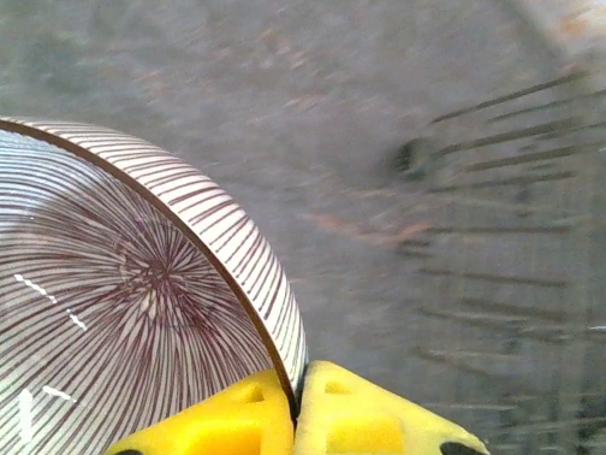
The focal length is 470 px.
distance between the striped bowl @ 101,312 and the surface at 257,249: 7.1 cm.
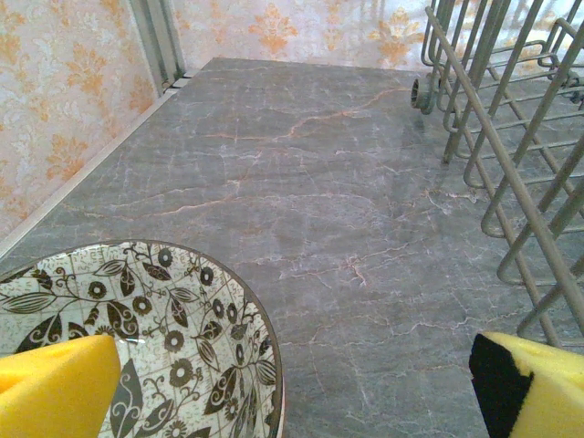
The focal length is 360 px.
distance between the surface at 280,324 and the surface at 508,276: 13.5 cm.
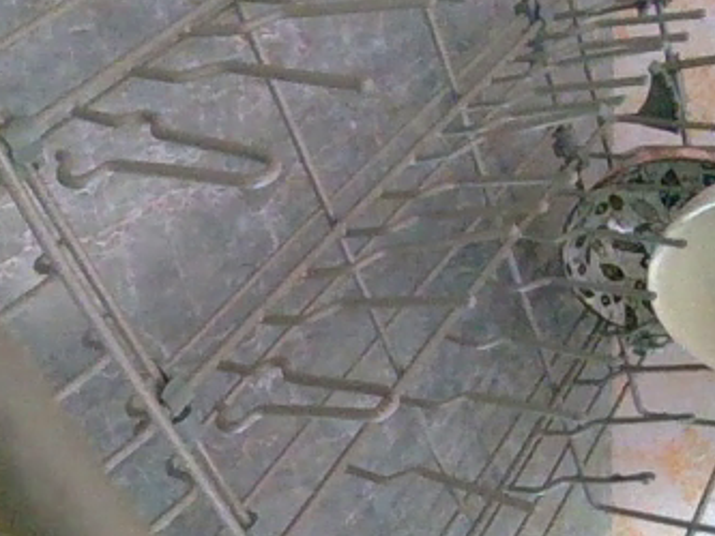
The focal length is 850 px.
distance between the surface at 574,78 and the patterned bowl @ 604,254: 13.8 cm.
